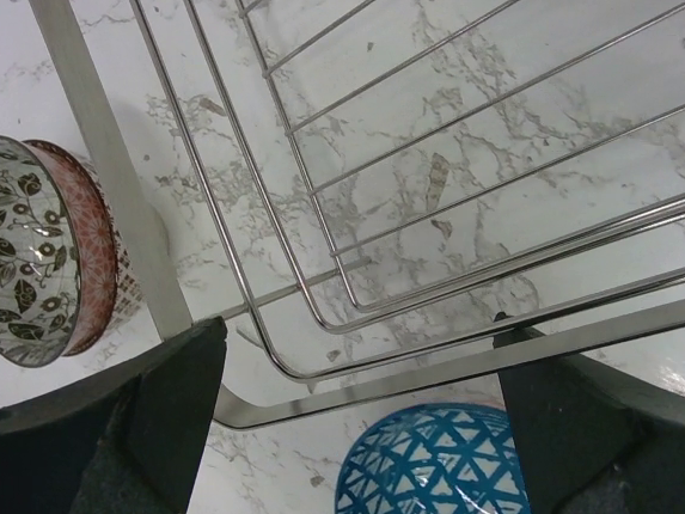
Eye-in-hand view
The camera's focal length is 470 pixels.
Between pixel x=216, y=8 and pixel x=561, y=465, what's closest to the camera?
Pixel x=561, y=465.
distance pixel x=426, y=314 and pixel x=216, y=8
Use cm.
19.7 cm.
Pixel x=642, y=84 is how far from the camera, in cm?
17.1 cm.
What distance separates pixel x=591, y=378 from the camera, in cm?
8.9 cm.
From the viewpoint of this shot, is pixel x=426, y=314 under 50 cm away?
Yes.
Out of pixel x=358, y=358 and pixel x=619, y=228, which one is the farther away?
Pixel x=358, y=358.
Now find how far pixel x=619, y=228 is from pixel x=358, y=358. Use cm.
13.7 cm.
